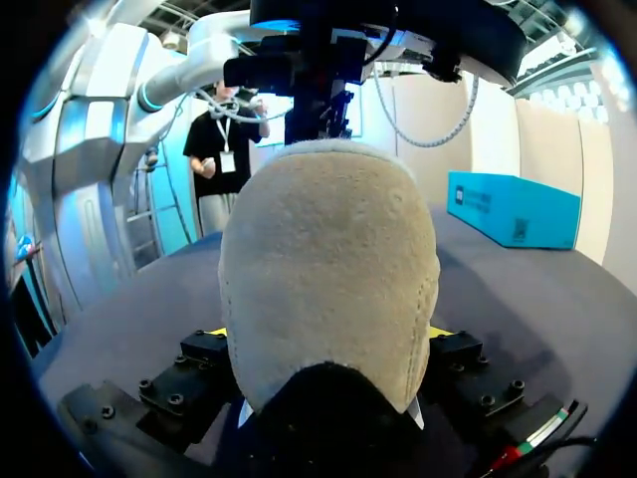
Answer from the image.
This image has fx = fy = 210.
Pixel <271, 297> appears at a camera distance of 54 millimeters.
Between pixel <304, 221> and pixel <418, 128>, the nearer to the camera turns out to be pixel <304, 221>.
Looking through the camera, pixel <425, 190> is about 1663 millimeters away.
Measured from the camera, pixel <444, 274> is 239 millimeters away.
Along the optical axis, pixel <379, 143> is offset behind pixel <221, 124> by 817 millimeters.
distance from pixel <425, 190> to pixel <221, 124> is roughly 1632 millimeters
